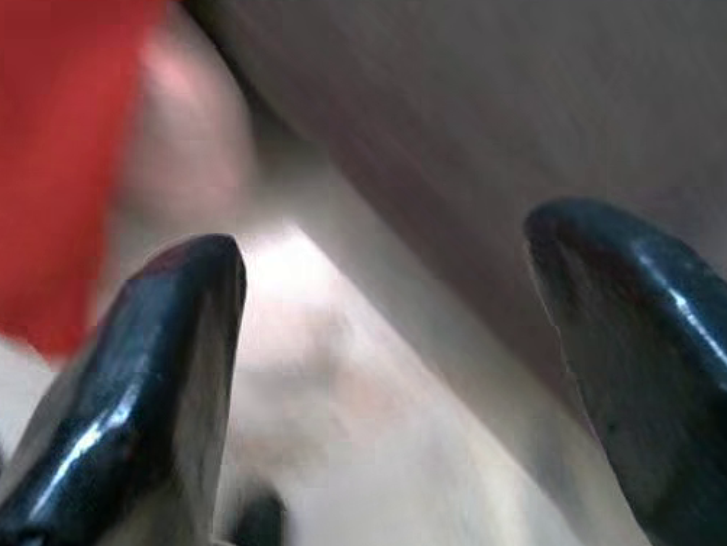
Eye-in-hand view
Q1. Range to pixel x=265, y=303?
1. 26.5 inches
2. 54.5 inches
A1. 1.

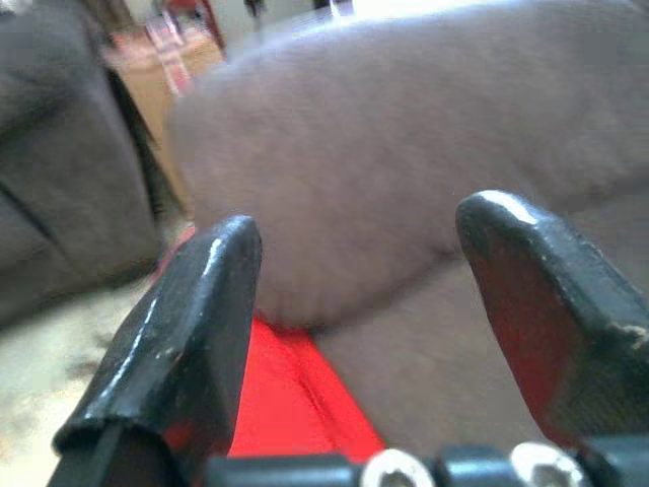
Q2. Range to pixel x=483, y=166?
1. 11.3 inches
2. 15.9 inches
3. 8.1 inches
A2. 1.

